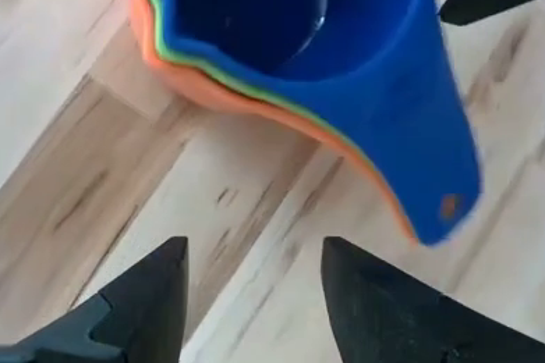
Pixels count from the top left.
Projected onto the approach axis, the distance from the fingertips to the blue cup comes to 0.082 m.
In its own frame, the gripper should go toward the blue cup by 0.019 m to the right and 0.058 m up.
